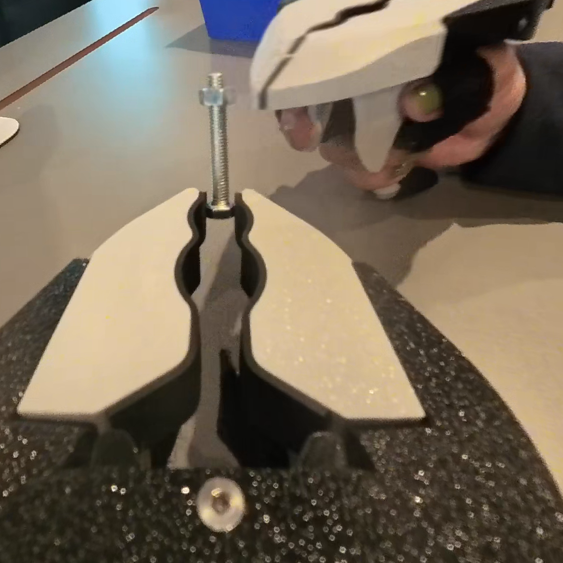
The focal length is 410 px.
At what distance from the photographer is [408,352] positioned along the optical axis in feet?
0.267

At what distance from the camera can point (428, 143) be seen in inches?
6.58

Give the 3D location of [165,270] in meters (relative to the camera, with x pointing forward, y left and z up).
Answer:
(0.089, 0.027, 0.003)

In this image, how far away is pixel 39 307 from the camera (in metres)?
0.077

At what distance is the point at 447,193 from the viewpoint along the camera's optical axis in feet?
0.830

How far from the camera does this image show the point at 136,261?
0.091 m

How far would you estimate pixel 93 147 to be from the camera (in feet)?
1.003

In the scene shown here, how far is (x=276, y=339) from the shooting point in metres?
0.079

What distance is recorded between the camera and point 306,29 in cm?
12.1

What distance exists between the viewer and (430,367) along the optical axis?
0.080m

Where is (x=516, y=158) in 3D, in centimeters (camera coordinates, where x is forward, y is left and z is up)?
(22.9, -12.0, 6.8)

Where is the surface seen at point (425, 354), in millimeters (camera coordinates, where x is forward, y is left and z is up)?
(82, -25, -12)

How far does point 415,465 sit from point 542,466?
0.059 feet
